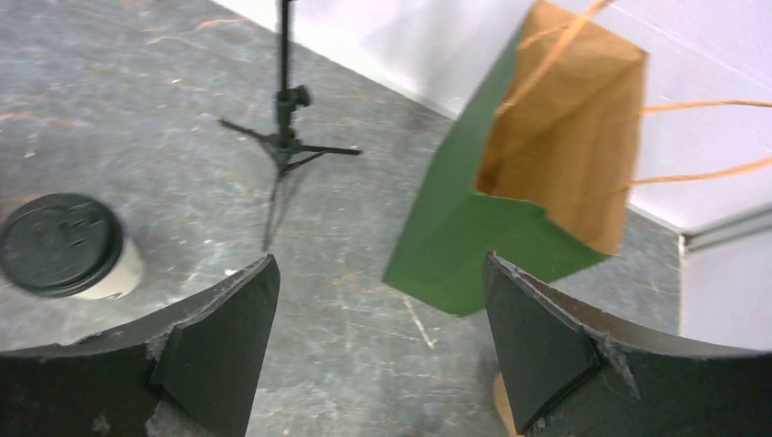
Determine how far the end effector tips are from the bag located at column 566, row 108. 0.359m in a straight line.
From the tips of the fingers, how far forward along the approach axis is the black lid? 0.114m or so.
Would you say the black lid is left or right of the gripper? The answer is left.
